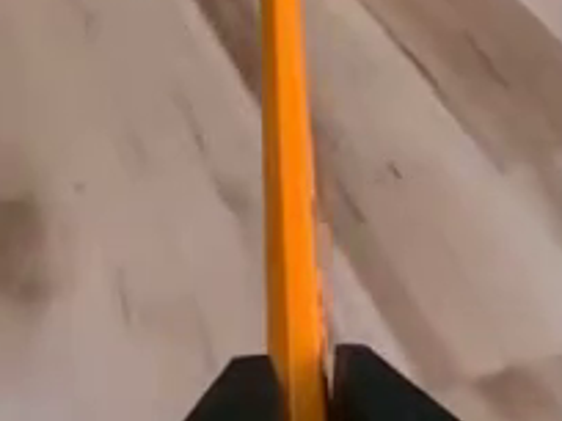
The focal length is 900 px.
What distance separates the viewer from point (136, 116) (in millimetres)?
213

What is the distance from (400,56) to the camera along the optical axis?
0.237m

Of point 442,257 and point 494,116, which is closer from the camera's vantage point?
point 442,257

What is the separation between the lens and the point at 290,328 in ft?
0.340

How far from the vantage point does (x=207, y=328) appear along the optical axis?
0.166 metres

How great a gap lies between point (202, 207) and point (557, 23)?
0.399ft

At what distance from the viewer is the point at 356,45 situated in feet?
0.784

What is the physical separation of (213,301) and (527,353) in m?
0.059

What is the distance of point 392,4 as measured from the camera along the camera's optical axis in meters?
0.255

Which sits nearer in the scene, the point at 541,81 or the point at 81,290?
the point at 81,290

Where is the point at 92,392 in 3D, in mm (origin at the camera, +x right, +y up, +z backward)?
(-33, -32, -154)

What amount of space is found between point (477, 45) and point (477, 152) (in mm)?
45

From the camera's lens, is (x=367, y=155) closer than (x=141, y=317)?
No

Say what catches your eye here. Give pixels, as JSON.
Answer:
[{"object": "pencil", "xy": [282, 125]}]

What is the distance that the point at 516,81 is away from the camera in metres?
0.231

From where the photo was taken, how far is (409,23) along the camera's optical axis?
0.248m

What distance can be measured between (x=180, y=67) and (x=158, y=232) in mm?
59

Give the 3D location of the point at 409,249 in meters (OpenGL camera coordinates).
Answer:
(0.026, -0.008, -0.185)
